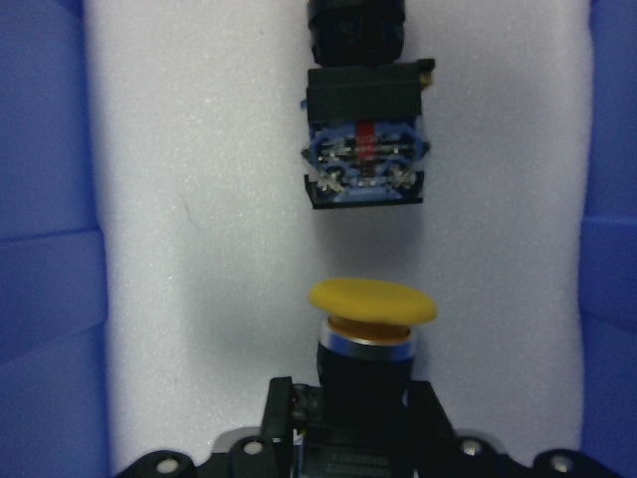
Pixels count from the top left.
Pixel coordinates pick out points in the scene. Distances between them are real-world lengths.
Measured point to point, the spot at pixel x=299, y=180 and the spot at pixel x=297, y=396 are 7.2 cm apart.
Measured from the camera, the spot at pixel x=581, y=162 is 15.9 cm away.
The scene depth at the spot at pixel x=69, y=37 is 14.9 cm.
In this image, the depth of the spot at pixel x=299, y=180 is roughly 16.3 cm.
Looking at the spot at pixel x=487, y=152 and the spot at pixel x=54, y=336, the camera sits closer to the spot at pixel x=54, y=336.
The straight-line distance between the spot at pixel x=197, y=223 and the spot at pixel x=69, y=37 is 7.2 cm.
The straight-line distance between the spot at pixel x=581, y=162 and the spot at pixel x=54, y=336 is 17.9 cm.
